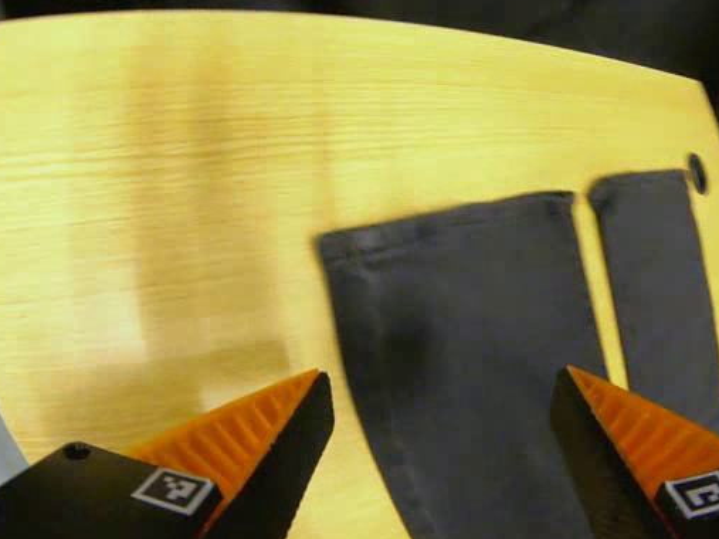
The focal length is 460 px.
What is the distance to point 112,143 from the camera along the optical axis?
0.561ft

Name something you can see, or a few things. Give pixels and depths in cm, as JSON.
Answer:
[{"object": "wooden table", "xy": [148, 221], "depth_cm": 17.7}]

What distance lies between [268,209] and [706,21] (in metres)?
0.714

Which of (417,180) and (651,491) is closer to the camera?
(651,491)

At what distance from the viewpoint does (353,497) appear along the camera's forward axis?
201 millimetres

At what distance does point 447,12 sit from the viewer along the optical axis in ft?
2.133

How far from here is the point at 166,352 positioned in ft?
0.575

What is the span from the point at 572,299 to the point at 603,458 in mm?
197

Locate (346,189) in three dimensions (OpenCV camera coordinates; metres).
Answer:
(-0.007, -0.043, 0.216)

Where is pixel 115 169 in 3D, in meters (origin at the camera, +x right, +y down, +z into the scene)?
(-0.107, -0.042, 0.172)

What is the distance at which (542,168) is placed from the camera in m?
0.276

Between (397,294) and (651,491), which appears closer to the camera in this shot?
(651,491)

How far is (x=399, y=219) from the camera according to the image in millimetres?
224

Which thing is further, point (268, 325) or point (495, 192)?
point (495, 192)

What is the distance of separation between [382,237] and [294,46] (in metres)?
0.122

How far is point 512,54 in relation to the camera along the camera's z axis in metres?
0.276

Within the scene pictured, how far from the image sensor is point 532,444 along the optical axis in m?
0.241

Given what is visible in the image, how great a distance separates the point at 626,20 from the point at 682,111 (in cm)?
29.7
